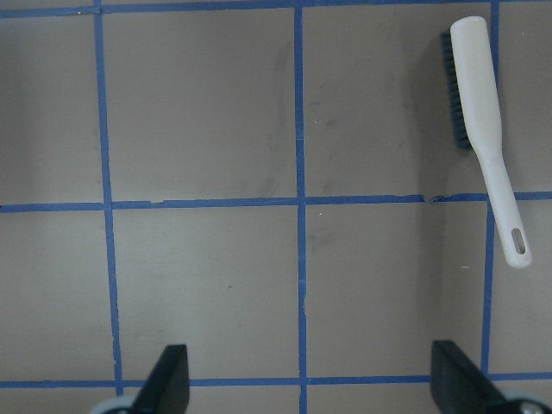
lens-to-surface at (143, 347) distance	52.5cm.
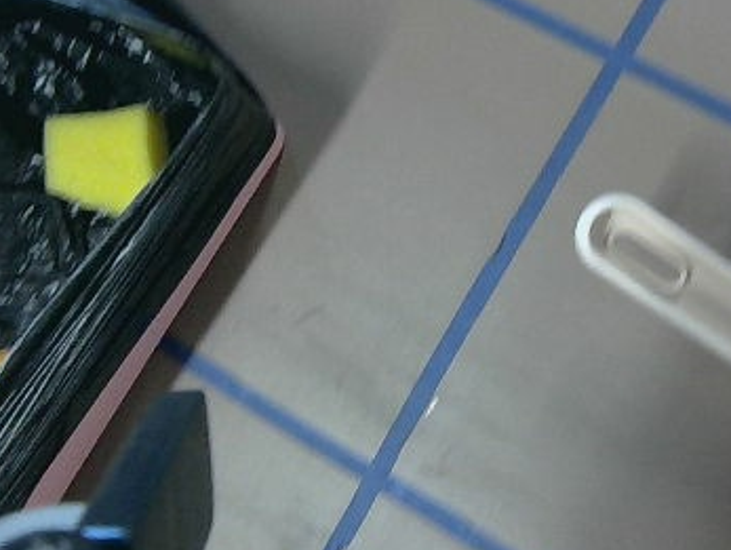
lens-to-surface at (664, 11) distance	46.6cm.
